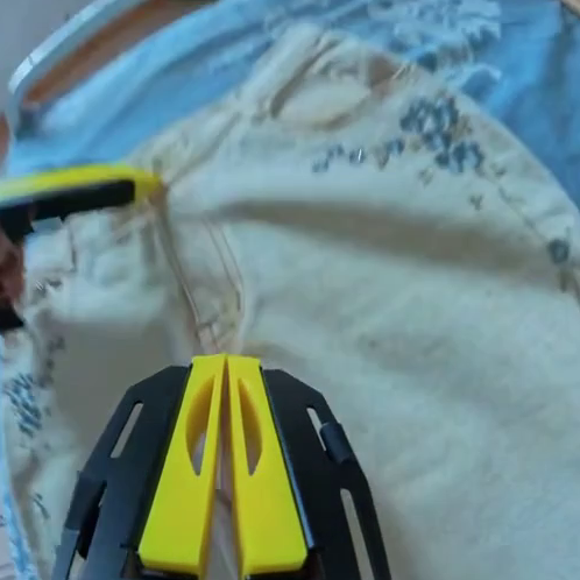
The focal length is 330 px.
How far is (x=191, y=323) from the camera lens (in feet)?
0.63

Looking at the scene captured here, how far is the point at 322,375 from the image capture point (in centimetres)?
16.7

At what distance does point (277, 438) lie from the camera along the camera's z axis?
0.260 ft

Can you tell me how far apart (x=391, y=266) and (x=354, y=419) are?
3.33 inches

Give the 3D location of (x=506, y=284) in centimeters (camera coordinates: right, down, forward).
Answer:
(11.8, -0.9, 16.2)

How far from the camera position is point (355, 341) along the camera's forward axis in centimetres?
17.2

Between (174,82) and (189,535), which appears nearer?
(189,535)

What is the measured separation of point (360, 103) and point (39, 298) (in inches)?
12.06

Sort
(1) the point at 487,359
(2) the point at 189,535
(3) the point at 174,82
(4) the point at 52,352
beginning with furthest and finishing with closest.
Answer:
(3) the point at 174,82 > (4) the point at 52,352 > (1) the point at 487,359 > (2) the point at 189,535

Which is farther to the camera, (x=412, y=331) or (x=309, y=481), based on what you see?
(x=412, y=331)

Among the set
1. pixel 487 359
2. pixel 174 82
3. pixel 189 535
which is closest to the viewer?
pixel 189 535

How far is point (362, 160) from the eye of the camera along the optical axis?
0.20m

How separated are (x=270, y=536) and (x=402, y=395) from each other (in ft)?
0.40

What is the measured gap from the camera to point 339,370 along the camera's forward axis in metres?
0.17

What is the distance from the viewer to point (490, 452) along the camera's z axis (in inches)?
5.41

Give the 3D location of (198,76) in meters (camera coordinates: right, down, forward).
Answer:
(-0.079, -0.221, 0.294)

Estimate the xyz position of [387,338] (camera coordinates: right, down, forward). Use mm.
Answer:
(52, 24, 170)

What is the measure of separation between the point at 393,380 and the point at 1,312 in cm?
25.8

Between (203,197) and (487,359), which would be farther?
(203,197)

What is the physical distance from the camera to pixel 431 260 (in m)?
0.17

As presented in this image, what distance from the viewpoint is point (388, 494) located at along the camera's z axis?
141mm

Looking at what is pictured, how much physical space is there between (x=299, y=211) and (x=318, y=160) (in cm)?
4.1

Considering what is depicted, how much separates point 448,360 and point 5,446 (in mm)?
360
